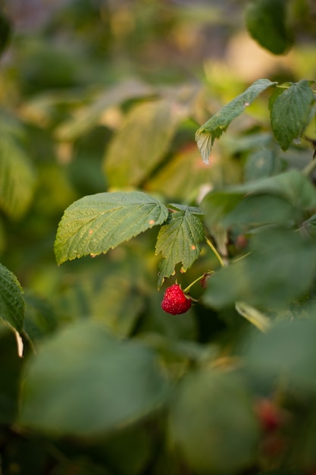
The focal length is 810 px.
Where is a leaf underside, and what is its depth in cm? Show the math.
Location: (227, 117)
Edge pixels: (198, 146), (264, 79)
Span in pixels = sqrt((264 - 198)^2 + (146 - 79)^2) = 94 px
Real span ≈ 5.2 cm
Distance = focal length * real span / span in pixels = 810 * 5.2 / 94 = 44.8 cm
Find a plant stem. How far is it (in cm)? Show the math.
Location: (215, 252)
Edge pixels: (205, 236), (224, 266)
Span in pixels = sqrt((224 - 205)^2 + (266 - 236)^2) = 36 px
Real span ≈ 2.0 cm
Distance = focal length * real span / span in pixels = 810 * 2.0 / 36 = 45.0 cm
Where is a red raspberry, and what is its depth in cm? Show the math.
Location: (175, 300)
Edge pixels: (167, 287), (183, 312)
Span in pixels = sqrt((183 - 167)^2 + (312 - 287)^2) = 30 px
Real span ≈ 1.7 cm
Distance = focal length * real span / span in pixels = 810 * 1.7 / 30 = 45.9 cm
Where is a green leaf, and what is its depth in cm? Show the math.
Location: (89, 382)
Edge pixels: (22, 393), (161, 373)
Span in pixels = sqrt((161 - 22)^2 + (393 - 373)^2) = 140 px
Real span ≈ 6.2 cm
Distance = focal length * real span / span in pixels = 810 * 6.2 / 140 = 35.9 cm
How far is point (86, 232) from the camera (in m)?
0.452
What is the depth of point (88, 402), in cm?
34.8
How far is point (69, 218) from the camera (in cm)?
45.5
